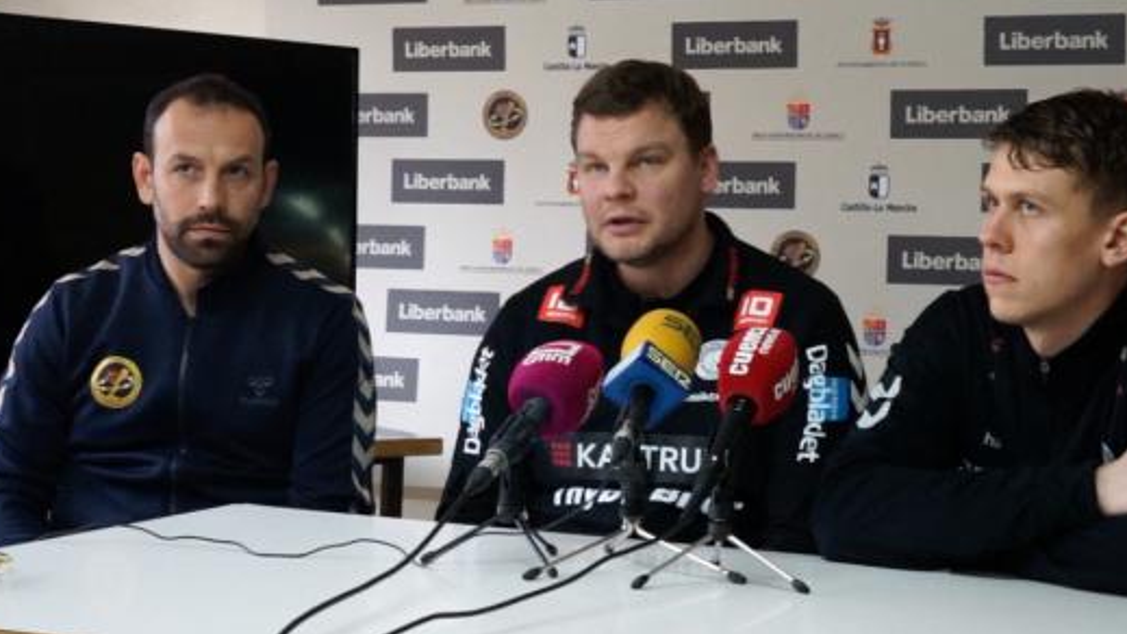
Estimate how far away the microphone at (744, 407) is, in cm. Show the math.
Edges: (746, 326), (705, 509)
Physical span parallel to the image plane ≈ 20.8 cm
Span in the image = √((746 − 705)² + (509 − 326)²) = 188 px
Focal length ≈ 1640 px
Distance = focal length × physical span ÷ span in the image = 1640 × 20.8 ÷ 188 = 181.4 cm
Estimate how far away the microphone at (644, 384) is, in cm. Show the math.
Edges: (685, 315), (614, 461)
Physical span parallel to the image plane ≈ 18.2 cm
Span in the image = √((685 − 614)² + (461 − 315)²) = 162 px
Distance = focal length × physical span ÷ span in the image = 1640 × 18.2 ÷ 162 = 184.2 cm
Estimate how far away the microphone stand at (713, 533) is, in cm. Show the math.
Edges: (630, 587), (809, 587)
Physical span parallel to the image plane ≈ 19.7 cm
Span in the image = 809 − 630 = 179 px
Distance = focal length × physical span ÷ span in the image = 1640 × 19.7 ÷ 179 = 180.5 cm
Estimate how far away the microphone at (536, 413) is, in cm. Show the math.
Edges: (541, 345), (478, 493)
Physical span parallel to the image plane ≈ 18.1 cm
Span in the image = √((541 − 478)² + (493 − 345)²) = 161 px
Distance = focal length × physical span ÷ span in the image = 1640 × 18.1 ÷ 161 = 184.4 cm
